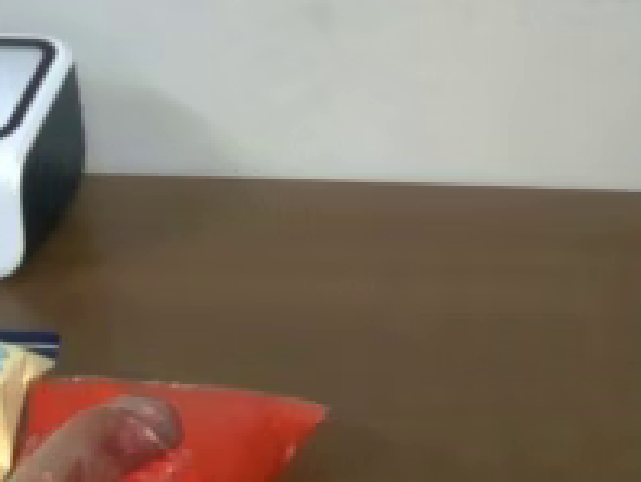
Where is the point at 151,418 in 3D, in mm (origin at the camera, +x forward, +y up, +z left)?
(323, -54, 50)

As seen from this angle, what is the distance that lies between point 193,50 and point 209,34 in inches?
0.55

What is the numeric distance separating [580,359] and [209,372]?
161 mm

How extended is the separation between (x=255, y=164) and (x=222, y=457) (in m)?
0.34

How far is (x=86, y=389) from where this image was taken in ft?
1.24

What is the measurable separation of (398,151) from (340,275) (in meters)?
0.12

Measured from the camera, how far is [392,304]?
50.5cm

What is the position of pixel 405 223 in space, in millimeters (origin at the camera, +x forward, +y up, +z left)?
(585, 9, -48)

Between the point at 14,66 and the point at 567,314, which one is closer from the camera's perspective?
the point at 567,314

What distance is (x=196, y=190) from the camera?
635 millimetres

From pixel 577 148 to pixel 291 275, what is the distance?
0.19 metres

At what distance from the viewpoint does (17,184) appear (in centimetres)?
51.7

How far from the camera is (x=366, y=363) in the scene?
18.01 inches

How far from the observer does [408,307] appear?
501 millimetres

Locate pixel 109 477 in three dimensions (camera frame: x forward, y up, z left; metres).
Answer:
(0.300, -0.067, 0.059)

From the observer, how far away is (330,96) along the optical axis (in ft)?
2.03

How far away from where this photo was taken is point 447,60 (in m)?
0.60

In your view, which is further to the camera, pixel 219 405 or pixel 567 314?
pixel 567 314

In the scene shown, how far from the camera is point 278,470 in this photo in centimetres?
36.4

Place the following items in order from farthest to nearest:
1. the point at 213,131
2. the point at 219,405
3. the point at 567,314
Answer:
the point at 213,131 → the point at 567,314 → the point at 219,405

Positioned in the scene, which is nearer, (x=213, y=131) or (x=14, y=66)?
(x=14, y=66)

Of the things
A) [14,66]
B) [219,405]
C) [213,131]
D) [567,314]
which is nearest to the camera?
[219,405]

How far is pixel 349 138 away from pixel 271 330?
0.584 feet
